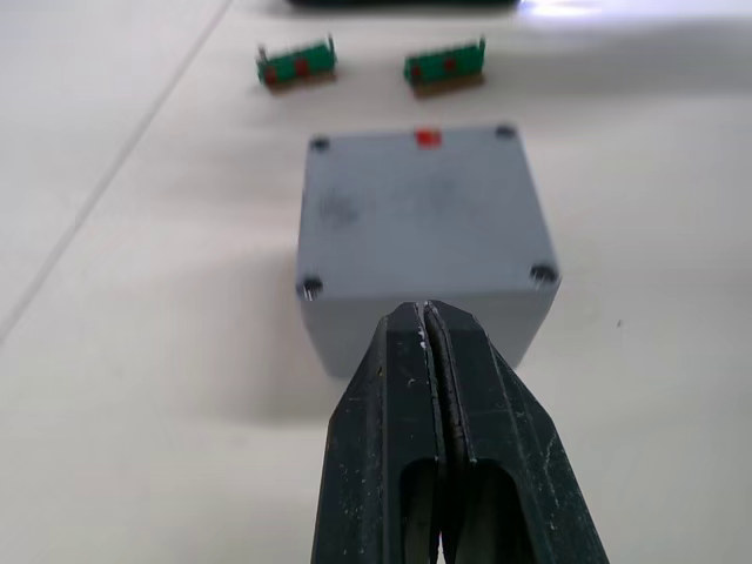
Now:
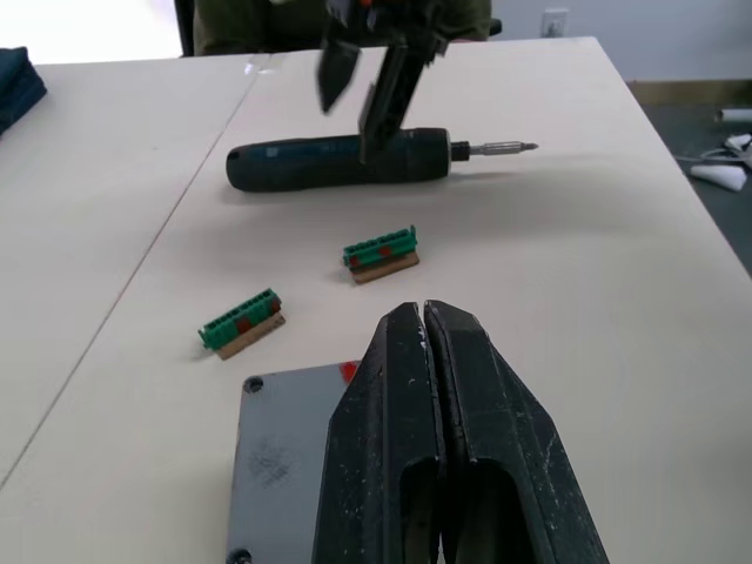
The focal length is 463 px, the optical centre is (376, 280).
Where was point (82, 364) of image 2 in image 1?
[118, 162]
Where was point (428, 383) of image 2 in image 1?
on the gripper
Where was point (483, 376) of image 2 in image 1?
on the gripper
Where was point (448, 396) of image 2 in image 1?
on the gripper
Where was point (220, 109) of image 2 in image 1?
out of view
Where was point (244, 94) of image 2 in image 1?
out of view
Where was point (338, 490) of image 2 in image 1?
on the gripper
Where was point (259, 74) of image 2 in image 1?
out of view
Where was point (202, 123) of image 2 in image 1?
out of view
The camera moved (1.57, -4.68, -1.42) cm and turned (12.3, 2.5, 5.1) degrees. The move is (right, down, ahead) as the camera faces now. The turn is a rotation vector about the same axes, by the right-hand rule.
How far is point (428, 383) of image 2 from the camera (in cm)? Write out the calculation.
In image 1: it moves with the camera, so can't triangulate
Depth by eye ≈ 6.6 cm
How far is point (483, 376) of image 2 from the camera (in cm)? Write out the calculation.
In image 1: it moves with the camera, so can't triangulate
Depth by eye ≈ 6.8 cm
